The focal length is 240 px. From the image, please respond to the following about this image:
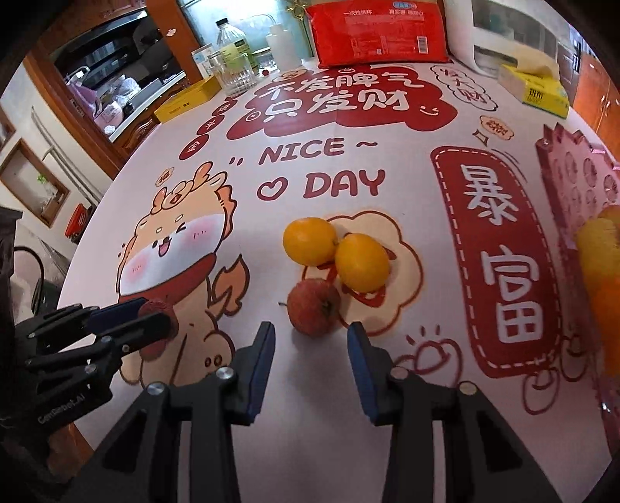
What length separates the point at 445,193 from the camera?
165 millimetres

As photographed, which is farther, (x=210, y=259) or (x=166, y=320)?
(x=210, y=259)

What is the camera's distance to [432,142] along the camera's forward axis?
0.638 feet

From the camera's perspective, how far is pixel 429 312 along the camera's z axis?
131mm

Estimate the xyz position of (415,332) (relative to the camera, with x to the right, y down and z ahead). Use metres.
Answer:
(0.063, 0.040, 0.128)

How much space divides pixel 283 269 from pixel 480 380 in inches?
6.05

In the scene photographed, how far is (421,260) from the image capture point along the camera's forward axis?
0.481 feet

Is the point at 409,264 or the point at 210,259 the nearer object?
the point at 409,264

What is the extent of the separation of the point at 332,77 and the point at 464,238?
0.38m

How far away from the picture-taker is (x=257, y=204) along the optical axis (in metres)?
0.21

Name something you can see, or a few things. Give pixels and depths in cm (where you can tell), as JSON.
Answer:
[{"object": "glass bottle", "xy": [231, 54]}, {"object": "paler red lychee", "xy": [313, 307], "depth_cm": 12.4}, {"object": "flat yellow box", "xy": [186, 103], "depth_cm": 43.6}, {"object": "yellow tissue box", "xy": [538, 91]}, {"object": "red package", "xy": [378, 33]}, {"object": "pink scalloped tray", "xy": [573, 170]}]

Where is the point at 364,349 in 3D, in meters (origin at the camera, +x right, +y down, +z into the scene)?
(0.023, 0.036, 0.096)

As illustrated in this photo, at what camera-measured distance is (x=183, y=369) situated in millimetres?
151

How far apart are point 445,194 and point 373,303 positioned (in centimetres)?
11.1

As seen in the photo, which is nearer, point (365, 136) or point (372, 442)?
point (372, 442)

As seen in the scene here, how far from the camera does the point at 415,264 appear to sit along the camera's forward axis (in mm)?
147

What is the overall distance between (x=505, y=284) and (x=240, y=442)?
0.21 meters

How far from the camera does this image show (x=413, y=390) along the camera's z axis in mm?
68
